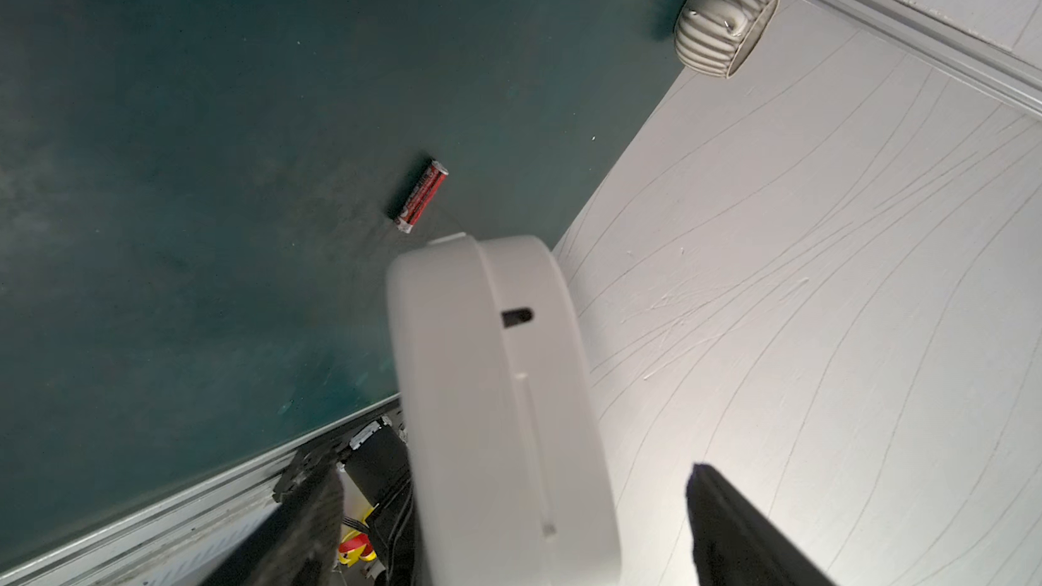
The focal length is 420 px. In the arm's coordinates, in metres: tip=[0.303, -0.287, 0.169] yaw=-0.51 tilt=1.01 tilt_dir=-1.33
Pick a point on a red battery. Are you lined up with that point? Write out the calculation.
Red battery: pixel (420, 202)
Spot straight below the gripper: (171, 110)
Gap right in the picture: about 0.069 m
Gap up in the picture: about -0.130 m
Picture right, in the arm's axes = (cos(yaw), sin(yaw)) = (cos(-0.51), sin(-0.51)) = (0.873, -0.488)
Picture up, in the arm's axes = (-sin(yaw), cos(yaw)) = (0.488, 0.873)
Move = gap right * picture right + gap up * picture up = 0.069 * (0.873, -0.488) + (-0.130) * (0.488, 0.873) = (-0.003, -0.147) m
Target = tip + move = (0.303, -0.287) + (-0.003, -0.147) = (0.300, -0.434) m
Distance to move = sqrt((-0.003)^2 + (-0.147)^2) = 0.147 m
Lined up (within 0.02 m)? 0.147 >= 0.02, so no
